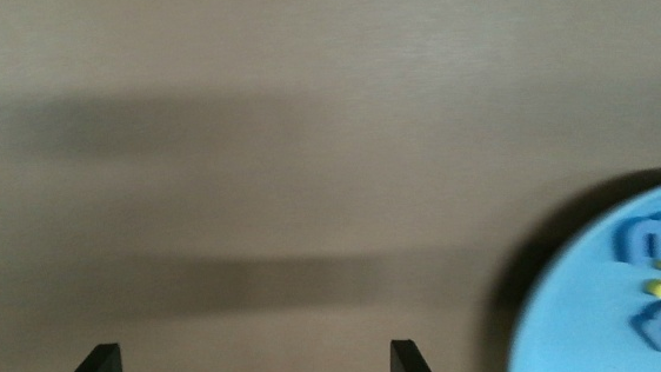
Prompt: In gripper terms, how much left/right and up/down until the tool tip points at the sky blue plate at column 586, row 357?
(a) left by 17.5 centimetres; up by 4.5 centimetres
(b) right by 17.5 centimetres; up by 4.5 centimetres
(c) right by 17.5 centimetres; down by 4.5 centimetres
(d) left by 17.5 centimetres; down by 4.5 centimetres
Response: c

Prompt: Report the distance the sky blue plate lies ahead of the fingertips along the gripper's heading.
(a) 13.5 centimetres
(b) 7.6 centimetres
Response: b

